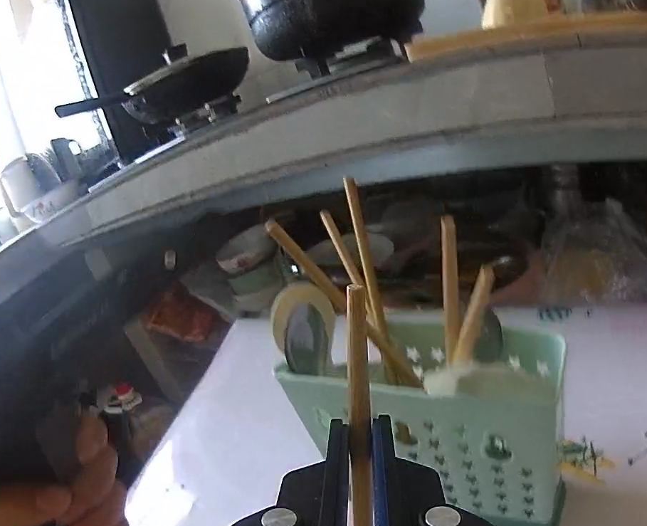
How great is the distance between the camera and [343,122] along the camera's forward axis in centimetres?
41.2

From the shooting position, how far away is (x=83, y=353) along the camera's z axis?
131mm

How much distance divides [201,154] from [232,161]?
0.054 metres

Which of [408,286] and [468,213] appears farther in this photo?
[468,213]

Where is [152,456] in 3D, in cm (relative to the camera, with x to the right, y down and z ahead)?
(-21.4, 22.6, 46.7)

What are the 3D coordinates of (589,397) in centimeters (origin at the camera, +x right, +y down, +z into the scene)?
(23.6, 11.4, 32.2)

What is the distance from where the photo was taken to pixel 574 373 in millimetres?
355

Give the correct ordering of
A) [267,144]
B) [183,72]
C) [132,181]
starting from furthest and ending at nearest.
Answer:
[183,72], [132,181], [267,144]

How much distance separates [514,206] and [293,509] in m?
0.835

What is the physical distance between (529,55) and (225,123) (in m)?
0.344

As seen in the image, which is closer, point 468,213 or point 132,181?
point 132,181

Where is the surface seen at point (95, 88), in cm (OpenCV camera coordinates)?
(-61.3, -48.4, 99.7)

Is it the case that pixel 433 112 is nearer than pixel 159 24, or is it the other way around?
pixel 433 112

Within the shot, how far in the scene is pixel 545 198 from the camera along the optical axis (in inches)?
30.47

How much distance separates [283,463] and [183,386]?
76.4 cm

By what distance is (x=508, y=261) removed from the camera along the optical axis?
673 mm

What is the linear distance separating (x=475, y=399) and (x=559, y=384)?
0.144 feet

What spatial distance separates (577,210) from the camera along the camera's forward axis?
486 mm

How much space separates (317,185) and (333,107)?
0.411ft

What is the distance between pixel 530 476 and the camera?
8.14 inches

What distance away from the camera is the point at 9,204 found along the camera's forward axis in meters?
1.269

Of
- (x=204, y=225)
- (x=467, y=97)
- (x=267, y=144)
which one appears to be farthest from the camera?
(x=267, y=144)

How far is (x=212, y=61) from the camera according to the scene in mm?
784
